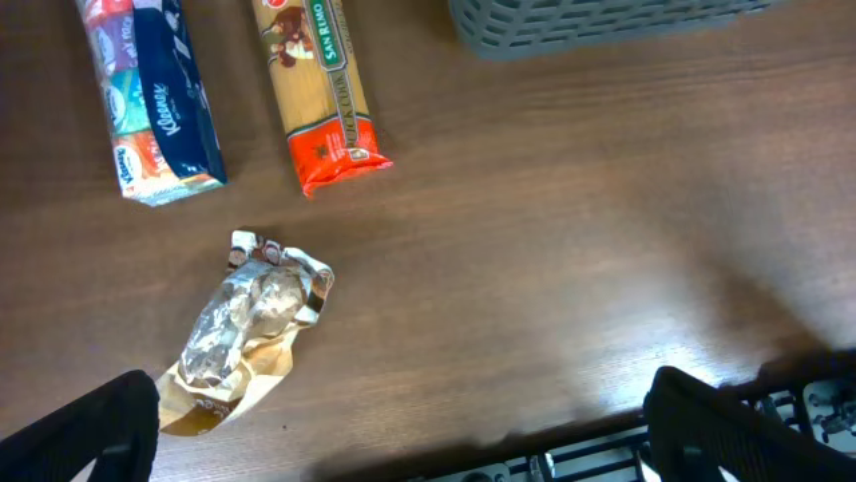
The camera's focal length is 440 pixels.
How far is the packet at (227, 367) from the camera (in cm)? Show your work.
True span ≈ 17.9 cm
Endpoints: (194, 434), (289, 248)
Span in pixels = √((289 − 194)² + (434 − 248)²) = 209 px
Depth = focal length × true span ÷ span in pixels = 440 × 17.9 ÷ 209 = 37.7 cm
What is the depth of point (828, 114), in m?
0.483
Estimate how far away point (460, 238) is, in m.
0.436
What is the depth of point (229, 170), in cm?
42.4
